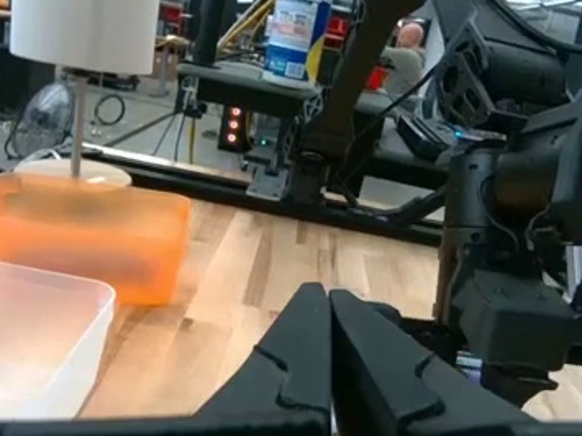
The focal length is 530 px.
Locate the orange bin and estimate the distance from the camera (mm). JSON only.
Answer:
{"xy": [76, 238], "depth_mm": 413}

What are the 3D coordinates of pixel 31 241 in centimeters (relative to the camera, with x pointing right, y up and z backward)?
(-20.3, -1.9, -41.1)

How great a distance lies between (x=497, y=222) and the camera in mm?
294

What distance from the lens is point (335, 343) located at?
0.085 meters

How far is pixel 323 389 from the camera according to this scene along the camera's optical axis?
65 mm

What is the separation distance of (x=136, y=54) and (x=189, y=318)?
0.982 ft

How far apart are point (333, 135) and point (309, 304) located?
62.6 centimetres

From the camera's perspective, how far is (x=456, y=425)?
0.056 metres

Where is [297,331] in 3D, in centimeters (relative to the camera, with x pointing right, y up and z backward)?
(0.1, -1.8, -8.3)

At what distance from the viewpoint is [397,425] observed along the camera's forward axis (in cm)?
6.2

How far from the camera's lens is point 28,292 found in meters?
0.354

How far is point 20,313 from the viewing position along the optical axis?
0.344 meters

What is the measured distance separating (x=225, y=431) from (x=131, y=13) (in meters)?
0.574

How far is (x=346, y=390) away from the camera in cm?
8.5
